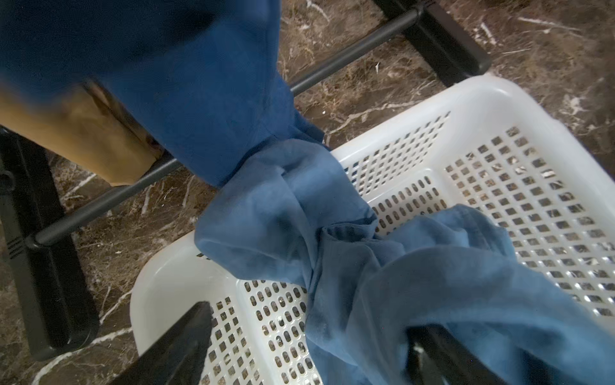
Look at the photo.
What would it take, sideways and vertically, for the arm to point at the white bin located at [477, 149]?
174 mm to the right, then 26 mm up

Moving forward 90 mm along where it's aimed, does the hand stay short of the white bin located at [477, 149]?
yes

